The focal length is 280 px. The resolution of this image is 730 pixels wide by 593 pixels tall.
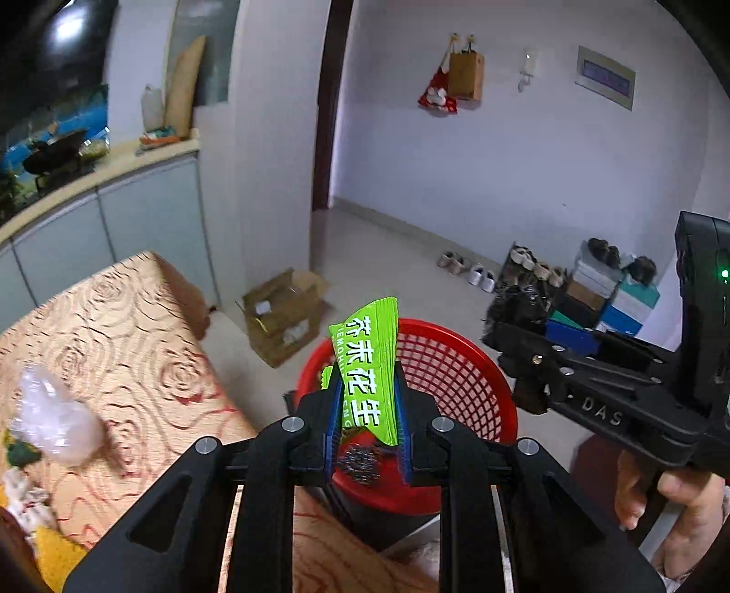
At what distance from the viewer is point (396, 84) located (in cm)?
152.1

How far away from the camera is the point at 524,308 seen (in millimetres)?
161

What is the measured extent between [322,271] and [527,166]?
54.89 inches

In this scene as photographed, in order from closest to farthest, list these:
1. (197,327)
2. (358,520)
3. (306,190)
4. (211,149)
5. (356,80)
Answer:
(358,520) < (197,327) < (211,149) < (306,190) < (356,80)

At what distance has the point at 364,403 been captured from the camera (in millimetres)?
97

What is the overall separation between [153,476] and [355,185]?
2.323 m

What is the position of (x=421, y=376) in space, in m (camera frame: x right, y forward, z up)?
(0.073, 0.345, -0.093)

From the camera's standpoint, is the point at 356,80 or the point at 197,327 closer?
the point at 197,327

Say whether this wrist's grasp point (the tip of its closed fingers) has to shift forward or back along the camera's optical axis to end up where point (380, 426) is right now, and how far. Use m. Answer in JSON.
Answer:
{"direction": "back", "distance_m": 0.038}

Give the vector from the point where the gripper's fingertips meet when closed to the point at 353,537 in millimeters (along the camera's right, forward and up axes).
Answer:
(-7, 7, -119)

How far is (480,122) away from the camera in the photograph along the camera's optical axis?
4.497ft

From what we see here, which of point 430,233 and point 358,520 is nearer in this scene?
point 358,520

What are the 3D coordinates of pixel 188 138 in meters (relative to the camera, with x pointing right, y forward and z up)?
(-0.628, 0.728, 0.585)

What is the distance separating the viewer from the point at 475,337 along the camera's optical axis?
4.297 ft

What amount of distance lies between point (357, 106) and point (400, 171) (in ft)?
2.109

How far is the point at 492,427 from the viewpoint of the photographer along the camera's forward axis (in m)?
0.248

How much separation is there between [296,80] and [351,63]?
4.932 feet

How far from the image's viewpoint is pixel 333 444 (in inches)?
2.88

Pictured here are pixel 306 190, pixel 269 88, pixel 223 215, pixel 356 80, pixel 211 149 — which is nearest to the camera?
pixel 269 88

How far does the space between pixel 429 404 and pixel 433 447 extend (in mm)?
20

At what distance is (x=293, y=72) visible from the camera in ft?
2.035

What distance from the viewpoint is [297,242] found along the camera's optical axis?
1061 mm

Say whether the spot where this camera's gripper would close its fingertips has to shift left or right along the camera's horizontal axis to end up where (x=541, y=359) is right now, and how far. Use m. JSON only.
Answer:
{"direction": "right", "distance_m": 0.096}

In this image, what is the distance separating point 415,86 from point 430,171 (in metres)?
0.638

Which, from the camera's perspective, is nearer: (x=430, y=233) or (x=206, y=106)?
(x=206, y=106)

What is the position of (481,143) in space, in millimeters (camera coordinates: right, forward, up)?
(727, 1445, 997)

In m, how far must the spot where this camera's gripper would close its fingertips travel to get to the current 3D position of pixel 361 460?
0.233
